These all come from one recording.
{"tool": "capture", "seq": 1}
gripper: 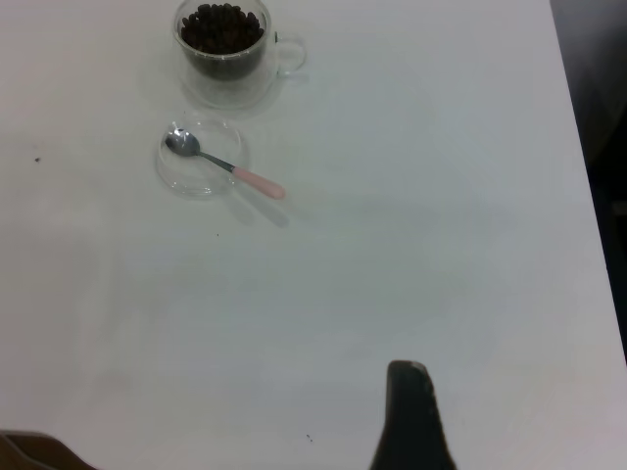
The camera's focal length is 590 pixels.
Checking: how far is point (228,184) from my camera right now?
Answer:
54.9 centimeters
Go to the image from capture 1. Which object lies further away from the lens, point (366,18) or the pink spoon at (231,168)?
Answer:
Point (366,18)
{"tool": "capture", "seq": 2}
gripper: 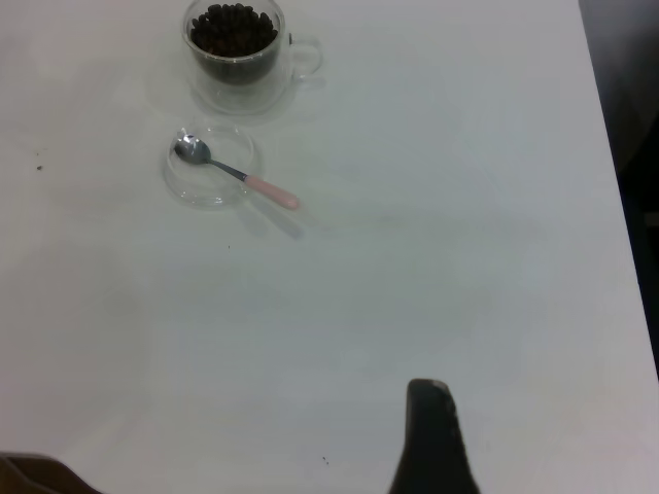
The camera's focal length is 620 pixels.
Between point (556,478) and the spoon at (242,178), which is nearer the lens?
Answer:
Point (556,478)
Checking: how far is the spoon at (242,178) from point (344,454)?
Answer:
24.8 centimeters
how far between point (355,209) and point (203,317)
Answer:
16.0 centimeters
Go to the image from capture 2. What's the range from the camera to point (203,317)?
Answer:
49.2 centimeters
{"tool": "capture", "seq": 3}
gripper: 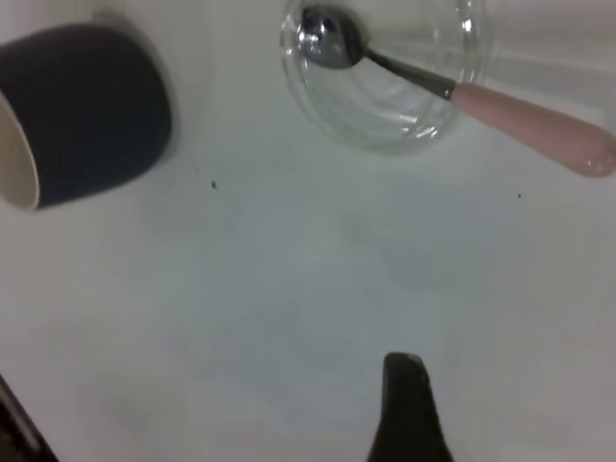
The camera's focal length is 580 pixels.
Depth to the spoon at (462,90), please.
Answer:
20.5 centimeters
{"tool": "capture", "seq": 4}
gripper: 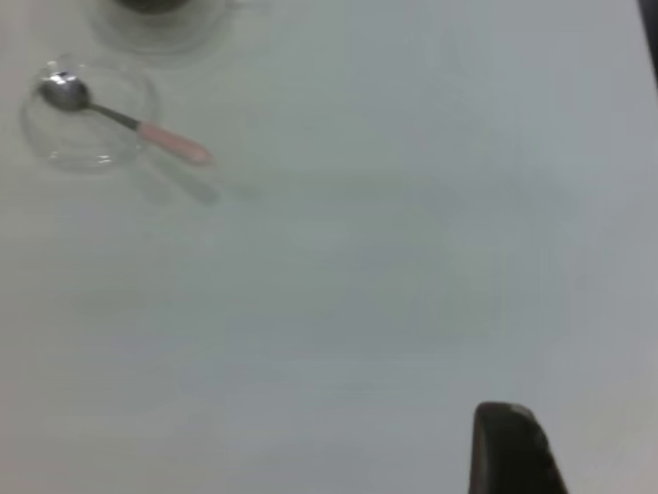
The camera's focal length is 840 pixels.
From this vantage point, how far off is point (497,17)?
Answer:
61.6 centimeters
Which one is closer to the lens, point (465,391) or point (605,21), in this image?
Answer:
Point (465,391)
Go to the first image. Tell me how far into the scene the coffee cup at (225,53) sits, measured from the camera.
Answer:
54.1 centimeters
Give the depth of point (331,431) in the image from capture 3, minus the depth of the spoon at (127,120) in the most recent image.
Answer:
-15.6 centimeters
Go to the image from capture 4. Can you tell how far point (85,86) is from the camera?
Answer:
56.2 centimeters
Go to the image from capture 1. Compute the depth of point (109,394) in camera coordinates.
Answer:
45.5 centimeters
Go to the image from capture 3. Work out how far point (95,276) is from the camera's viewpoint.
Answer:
52.2 centimeters
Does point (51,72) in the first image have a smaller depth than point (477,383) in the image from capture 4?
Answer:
No
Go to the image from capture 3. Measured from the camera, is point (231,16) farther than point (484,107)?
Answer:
Yes
